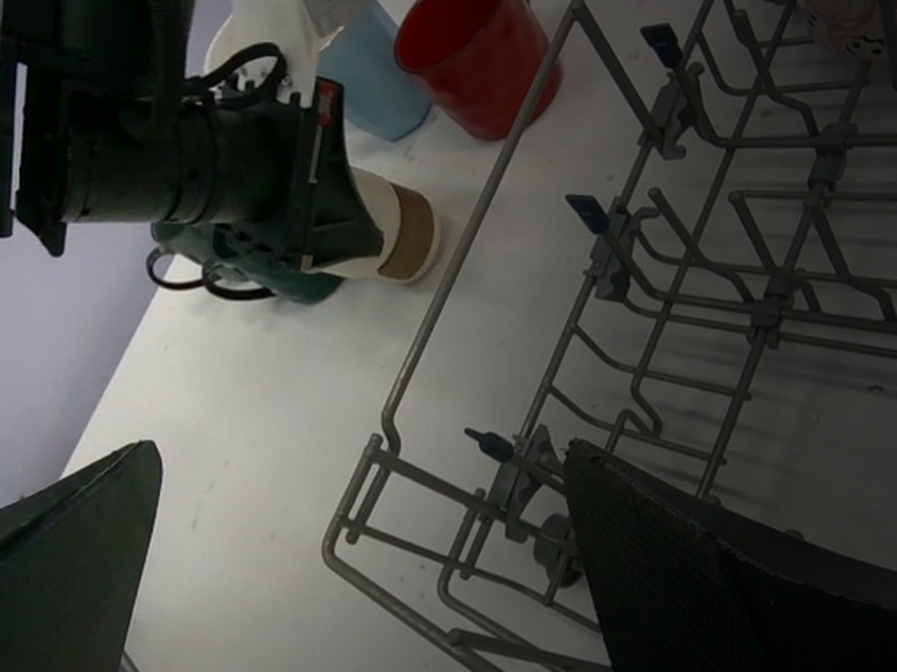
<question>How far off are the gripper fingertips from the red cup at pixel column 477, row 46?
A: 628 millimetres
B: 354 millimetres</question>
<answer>B: 354 millimetres</answer>
